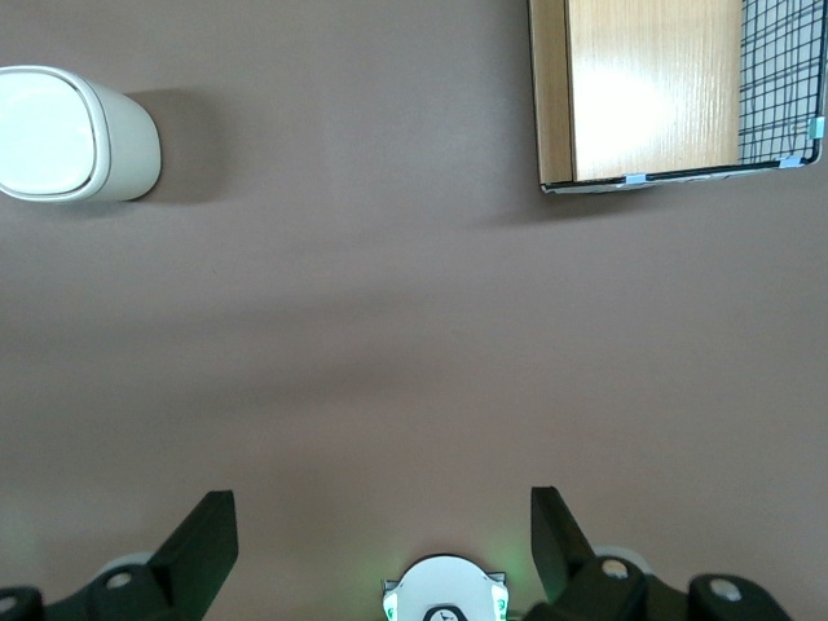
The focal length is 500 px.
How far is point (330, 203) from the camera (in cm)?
63.5
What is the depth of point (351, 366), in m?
0.68
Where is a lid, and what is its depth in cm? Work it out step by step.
Location: (47, 132)
Opposite edges: (47, 74), (47, 194)
Size in pixels = 194 − 74 = 120 px
Physical size ≈ 11.4 cm
Distance = focal length × physical size ÷ size in pixels = 500 × 11.4 ÷ 120 = 47.5 cm
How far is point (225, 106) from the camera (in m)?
0.61
